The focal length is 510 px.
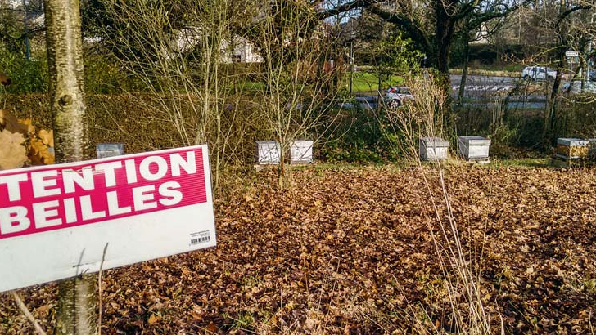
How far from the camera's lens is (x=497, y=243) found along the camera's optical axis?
4.99m

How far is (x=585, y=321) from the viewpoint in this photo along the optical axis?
340 centimetres

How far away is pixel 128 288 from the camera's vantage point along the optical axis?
4.26 m

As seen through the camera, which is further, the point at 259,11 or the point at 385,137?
the point at 385,137

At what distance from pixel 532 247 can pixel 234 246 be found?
2934mm

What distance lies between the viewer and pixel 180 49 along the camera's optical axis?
6581 mm

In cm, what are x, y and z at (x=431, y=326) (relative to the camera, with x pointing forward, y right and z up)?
(342, 90, -108)

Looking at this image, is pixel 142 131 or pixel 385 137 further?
pixel 385 137

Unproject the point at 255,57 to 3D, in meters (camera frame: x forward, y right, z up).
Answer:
(7.44, -0.62, 1.62)

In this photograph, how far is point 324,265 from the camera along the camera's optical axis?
4.56 metres

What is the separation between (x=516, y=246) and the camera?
489 cm

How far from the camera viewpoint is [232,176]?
276 inches

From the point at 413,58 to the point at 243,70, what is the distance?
458 centimetres

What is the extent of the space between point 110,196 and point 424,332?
1994 mm

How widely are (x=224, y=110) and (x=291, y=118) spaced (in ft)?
3.34

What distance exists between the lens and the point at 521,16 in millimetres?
11461

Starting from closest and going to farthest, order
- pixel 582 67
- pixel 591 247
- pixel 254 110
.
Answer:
pixel 591 247 → pixel 254 110 → pixel 582 67

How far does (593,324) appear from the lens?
338 cm

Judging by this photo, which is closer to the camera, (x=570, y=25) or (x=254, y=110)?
(x=254, y=110)

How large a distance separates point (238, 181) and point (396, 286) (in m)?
3.47

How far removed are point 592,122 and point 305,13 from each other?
7.65m

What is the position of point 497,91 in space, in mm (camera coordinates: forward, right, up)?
(12656, 5052, 1939)

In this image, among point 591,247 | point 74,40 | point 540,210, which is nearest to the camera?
point 74,40
